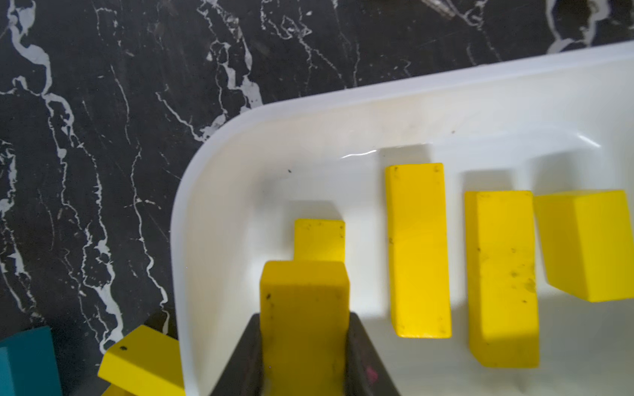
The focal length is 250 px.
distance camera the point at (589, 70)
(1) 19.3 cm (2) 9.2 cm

2

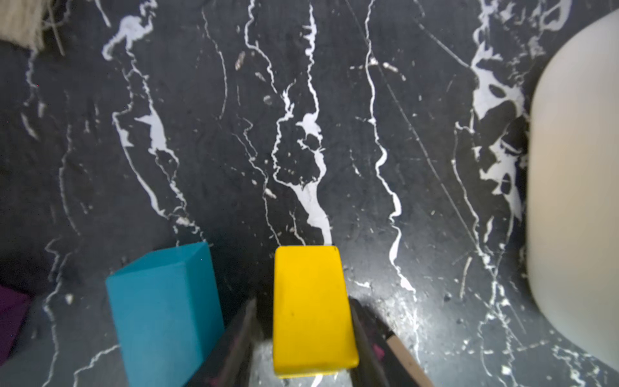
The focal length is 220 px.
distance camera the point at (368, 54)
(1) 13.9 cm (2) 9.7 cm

2

